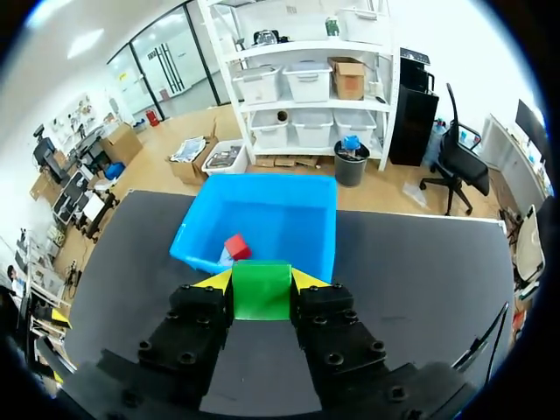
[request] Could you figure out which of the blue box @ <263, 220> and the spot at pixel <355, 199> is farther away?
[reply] the spot at pixel <355, 199>
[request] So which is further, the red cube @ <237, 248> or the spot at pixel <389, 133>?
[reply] the spot at pixel <389, 133>
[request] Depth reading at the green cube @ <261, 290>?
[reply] 3.7 in
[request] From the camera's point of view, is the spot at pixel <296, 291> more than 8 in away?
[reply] nope
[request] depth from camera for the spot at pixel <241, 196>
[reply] 13.6 in
